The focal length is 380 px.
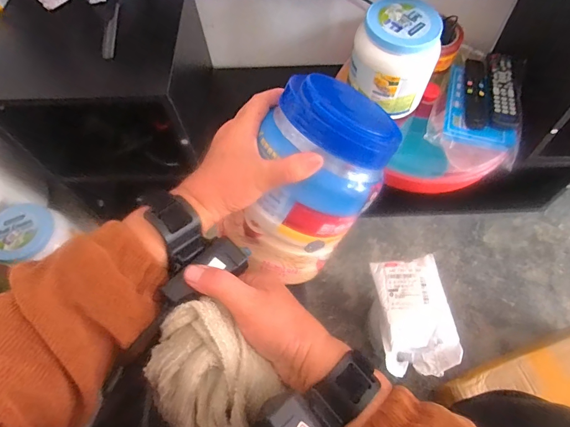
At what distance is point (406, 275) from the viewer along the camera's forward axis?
661mm

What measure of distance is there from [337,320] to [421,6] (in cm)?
61.6

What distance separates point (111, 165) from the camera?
2.652 ft

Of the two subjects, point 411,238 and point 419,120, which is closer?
point 419,120

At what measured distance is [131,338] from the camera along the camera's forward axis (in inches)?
11.85

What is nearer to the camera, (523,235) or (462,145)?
(462,145)

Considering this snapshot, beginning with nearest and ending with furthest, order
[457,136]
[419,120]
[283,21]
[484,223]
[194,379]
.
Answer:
[194,379], [457,136], [419,120], [283,21], [484,223]

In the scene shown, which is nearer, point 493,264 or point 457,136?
point 457,136

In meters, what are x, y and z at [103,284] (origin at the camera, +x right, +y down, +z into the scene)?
(-0.131, 0.052, 0.287)

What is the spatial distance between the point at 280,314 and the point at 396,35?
0.48 meters

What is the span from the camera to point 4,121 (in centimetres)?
66.6

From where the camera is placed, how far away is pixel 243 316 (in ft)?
0.98

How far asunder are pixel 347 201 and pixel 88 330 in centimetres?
24.5

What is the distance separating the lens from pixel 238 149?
1.123ft

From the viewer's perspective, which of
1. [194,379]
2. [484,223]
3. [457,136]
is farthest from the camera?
[484,223]

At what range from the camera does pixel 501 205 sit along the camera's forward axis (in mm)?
892

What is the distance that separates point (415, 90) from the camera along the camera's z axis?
2.113 ft

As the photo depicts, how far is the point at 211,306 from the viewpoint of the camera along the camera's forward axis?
0.30 m

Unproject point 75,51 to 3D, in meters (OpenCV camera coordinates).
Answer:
(-0.343, -0.268, 0.654)

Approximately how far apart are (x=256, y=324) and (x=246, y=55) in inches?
28.56

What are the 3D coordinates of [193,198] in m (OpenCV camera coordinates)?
(-0.078, -0.013, 0.334)

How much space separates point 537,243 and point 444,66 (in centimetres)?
49.1

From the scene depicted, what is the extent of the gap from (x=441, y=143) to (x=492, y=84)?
0.17 metres
